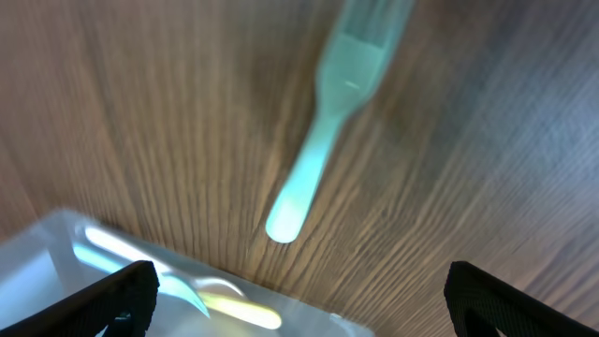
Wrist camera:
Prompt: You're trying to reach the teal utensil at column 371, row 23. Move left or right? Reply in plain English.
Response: With the gripper as reference, the teal utensil at column 371, row 23 sits to the right.

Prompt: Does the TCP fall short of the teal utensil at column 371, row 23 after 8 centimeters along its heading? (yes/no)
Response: no

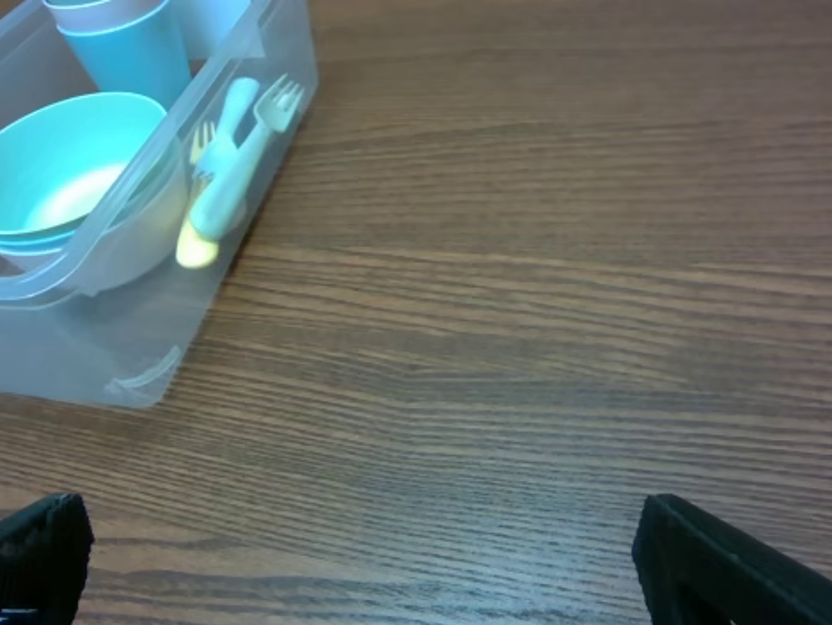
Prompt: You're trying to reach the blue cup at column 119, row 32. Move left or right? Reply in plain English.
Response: With the gripper as reference, the blue cup at column 119, row 32 sits to the left.

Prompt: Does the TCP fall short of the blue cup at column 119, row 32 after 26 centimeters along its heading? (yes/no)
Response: yes

